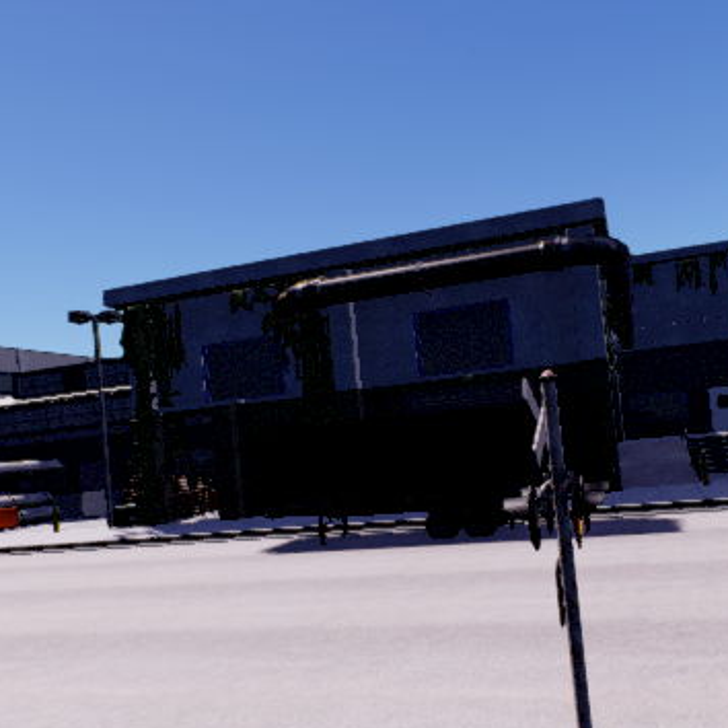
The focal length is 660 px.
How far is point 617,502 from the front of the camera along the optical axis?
19.5 metres

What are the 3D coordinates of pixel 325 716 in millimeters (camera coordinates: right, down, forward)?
(-372, 3739, 6822)

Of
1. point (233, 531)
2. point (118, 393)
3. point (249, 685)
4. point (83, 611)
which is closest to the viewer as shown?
point (249, 685)

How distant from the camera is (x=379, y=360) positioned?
27350 mm

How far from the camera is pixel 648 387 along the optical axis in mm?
35410

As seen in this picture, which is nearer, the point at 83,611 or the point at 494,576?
the point at 494,576

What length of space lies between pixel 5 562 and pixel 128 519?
6512 millimetres

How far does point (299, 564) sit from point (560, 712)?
37.6 feet

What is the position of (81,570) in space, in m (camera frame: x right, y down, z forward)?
(-8.16, 6.20, 20.47)

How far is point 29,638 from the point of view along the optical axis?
40.6 ft

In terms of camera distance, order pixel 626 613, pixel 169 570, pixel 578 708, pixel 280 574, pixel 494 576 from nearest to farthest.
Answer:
pixel 578 708, pixel 626 613, pixel 494 576, pixel 280 574, pixel 169 570

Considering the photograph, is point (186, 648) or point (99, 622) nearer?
point (186, 648)

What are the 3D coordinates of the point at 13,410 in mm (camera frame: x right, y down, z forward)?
(-22704, 3348, 47367)

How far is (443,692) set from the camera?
7.00 m

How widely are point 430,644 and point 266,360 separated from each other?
71.6ft

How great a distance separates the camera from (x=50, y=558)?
80.9ft

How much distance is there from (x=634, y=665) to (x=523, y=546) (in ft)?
28.4

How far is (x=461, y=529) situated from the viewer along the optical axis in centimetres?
1959

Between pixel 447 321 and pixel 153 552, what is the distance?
44.5 feet

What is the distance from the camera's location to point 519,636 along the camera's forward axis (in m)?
8.55

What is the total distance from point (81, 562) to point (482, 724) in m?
19.5

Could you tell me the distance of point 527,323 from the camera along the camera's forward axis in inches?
984

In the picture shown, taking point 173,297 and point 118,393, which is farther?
point 118,393
